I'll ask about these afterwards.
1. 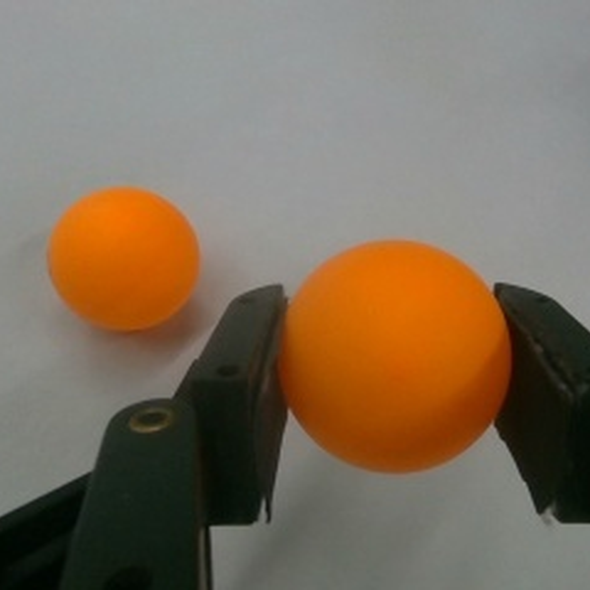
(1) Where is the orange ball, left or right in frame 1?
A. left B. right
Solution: B
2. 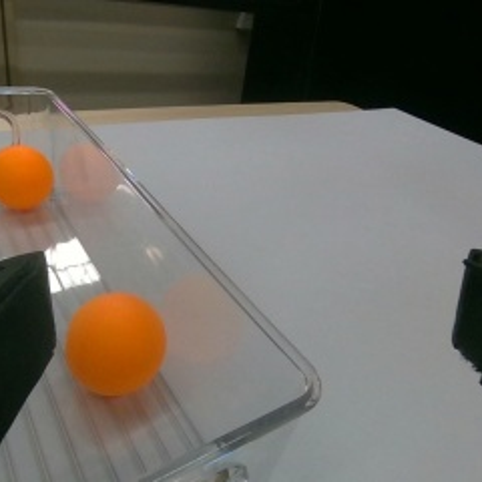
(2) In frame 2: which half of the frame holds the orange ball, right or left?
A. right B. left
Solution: B
